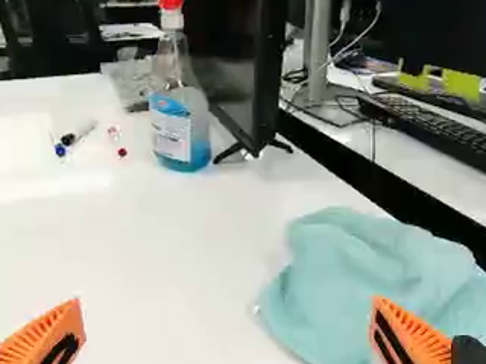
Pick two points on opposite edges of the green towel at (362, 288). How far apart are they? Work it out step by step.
True size ≈ 22.3 cm
Edges: (258, 304), (482, 271)
Size in the image = √((482 - 258)² + (304 - 271)²) = 226 px
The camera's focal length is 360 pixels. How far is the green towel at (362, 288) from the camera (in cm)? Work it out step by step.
Depth = focal length × true size / size in the image = 360 × 22.3 / 226 = 35.5 cm
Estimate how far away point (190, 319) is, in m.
0.355
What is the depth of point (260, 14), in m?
0.459
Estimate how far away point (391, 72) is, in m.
1.173
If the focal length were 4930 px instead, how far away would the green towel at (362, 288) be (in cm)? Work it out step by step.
Depth = focal length × true size / size in the image = 4930 × 22.3 / 226 = 486.5 cm
